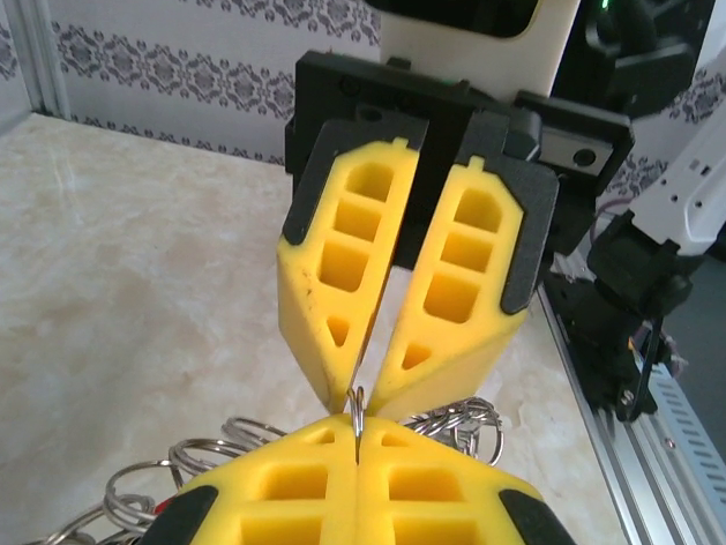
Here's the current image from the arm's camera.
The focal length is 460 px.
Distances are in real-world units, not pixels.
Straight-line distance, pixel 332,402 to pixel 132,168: 23.3 in.
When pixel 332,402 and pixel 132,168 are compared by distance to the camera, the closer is pixel 332,402.
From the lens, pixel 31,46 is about 24.8 in away.
